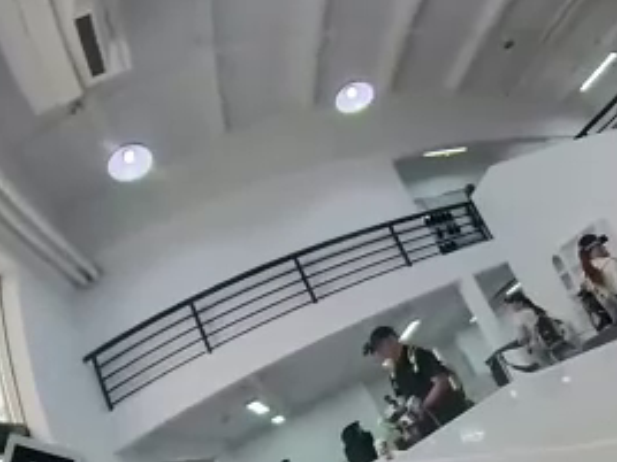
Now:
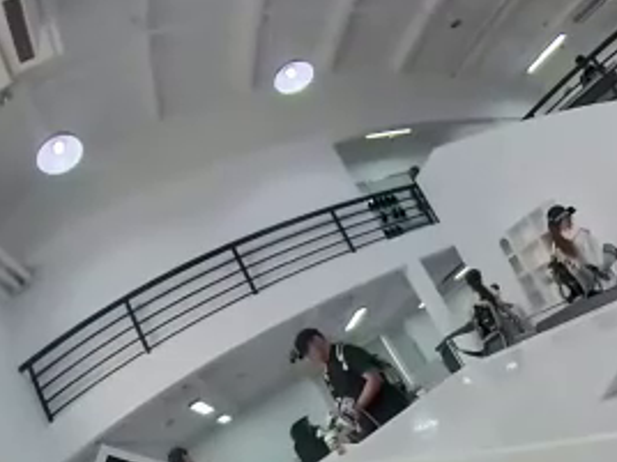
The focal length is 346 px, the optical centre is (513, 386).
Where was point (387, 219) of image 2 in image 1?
[443, 235]
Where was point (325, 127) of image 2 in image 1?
[385, 145]
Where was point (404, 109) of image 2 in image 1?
[460, 128]
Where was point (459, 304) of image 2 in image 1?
[509, 319]
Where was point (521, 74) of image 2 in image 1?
[574, 93]
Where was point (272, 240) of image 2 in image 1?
[333, 252]
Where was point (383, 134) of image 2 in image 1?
[440, 152]
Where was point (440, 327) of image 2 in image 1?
[490, 341]
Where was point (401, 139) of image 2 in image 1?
[458, 157]
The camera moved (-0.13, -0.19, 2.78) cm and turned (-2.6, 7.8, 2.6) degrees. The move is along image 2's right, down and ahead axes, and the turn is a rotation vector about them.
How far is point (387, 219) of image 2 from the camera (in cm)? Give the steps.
In image 1: (443, 235)
Lens distortion: too large to triangulate
Depth ≈ 448.6 cm
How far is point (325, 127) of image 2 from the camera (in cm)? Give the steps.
In image 1: (385, 145)
Lens distortion: too large to triangulate
Depth ≈ 387.4 cm
